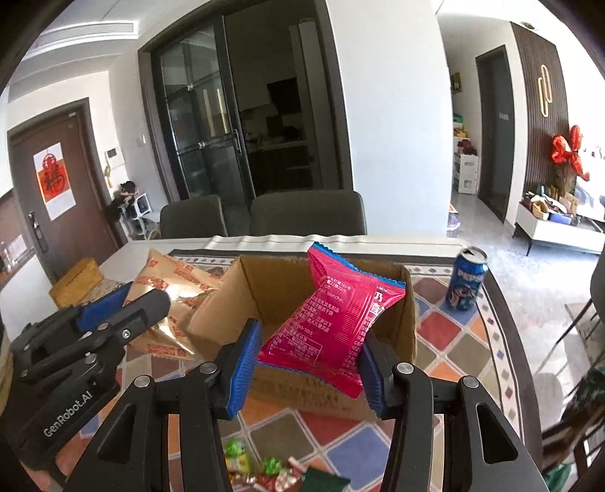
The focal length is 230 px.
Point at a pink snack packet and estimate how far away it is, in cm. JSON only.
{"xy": [333, 325], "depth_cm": 9.4}
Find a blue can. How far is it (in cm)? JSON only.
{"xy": [466, 282], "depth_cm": 31.7}
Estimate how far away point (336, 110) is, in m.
1.053
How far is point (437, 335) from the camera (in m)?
0.327
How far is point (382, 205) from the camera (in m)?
1.303
